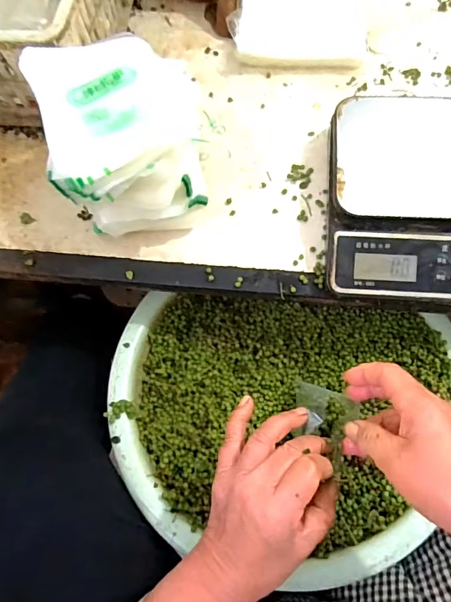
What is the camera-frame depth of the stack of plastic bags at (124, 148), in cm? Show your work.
Edge pixels: (115, 36), (115, 236)
Physical size parallel to the image plane ≈ 19.7 cm
Size in pixels = 236 − 36 = 200 px
Focal length ≈ 440 px
Distance from the camera = focal length × physical size / size in pixels = 440 × 19.7 / 200 = 43.3 cm
